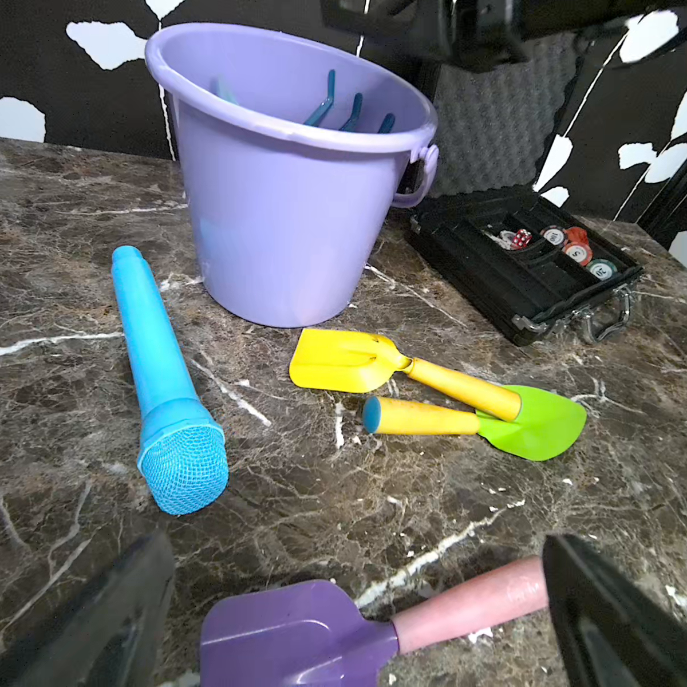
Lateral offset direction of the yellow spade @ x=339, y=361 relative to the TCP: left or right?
left
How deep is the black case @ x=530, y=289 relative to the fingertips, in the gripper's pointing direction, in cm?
37.7 centimetres
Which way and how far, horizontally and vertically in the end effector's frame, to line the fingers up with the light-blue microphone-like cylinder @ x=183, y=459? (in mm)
left by 95 millimetres, then down by 66 millimetres
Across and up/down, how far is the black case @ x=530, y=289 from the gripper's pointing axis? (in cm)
right by 21.4 centimetres, then down by 7.9 centimetres
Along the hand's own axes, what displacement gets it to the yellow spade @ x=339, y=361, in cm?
left by 1.2 centimetres, then down by 7.4 centimetres, then forward by 21.1 centimetres
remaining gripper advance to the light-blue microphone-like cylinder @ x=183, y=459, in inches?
3.9 inches
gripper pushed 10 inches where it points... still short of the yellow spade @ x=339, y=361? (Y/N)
N
